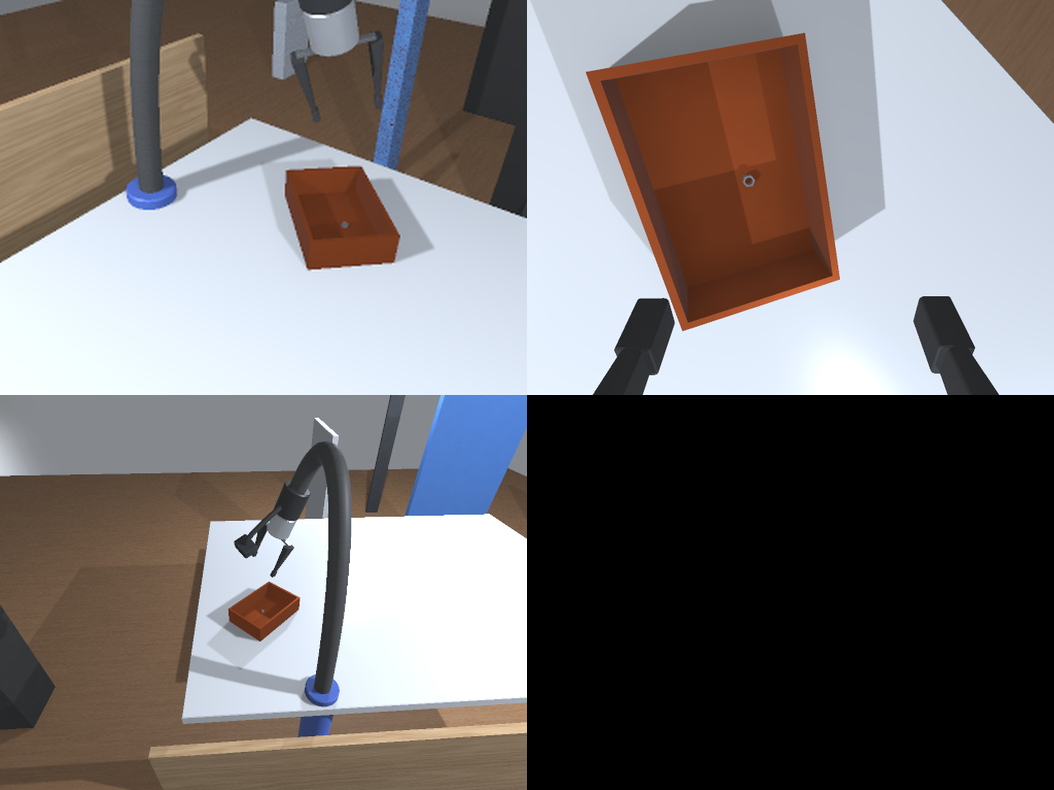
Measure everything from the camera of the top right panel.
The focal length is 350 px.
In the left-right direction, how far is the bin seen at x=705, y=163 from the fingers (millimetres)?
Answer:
74 to the left
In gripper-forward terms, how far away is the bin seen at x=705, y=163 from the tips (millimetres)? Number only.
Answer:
188
